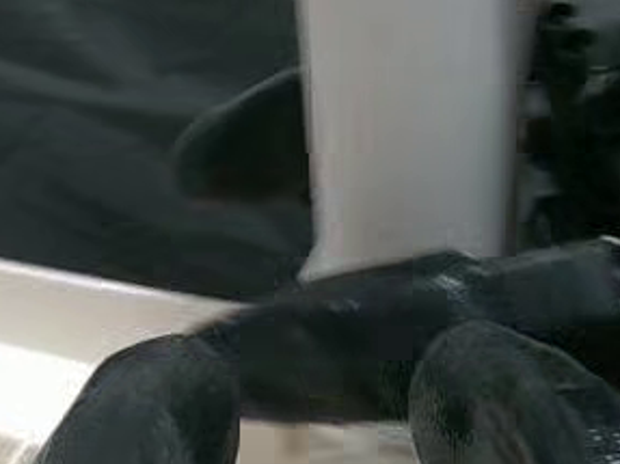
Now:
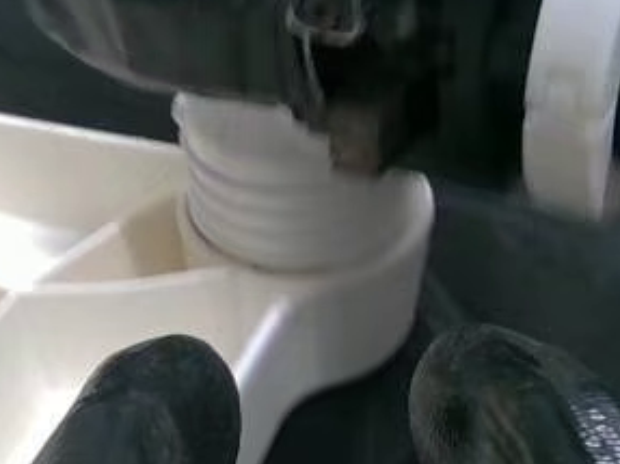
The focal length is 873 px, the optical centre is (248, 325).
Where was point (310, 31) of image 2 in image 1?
moved
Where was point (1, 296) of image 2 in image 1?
out of view
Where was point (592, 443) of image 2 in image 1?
on the gripper
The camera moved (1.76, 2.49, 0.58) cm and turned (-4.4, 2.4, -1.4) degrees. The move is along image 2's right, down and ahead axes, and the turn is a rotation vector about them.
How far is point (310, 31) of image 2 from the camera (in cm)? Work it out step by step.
Match in image 1: it moved, so can't triangulate
Estimated depth ≈ 9.8 cm
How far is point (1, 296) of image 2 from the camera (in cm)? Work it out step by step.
Match in image 1: out of view, so can't triangulate
Estimated depth ≈ 17.6 cm
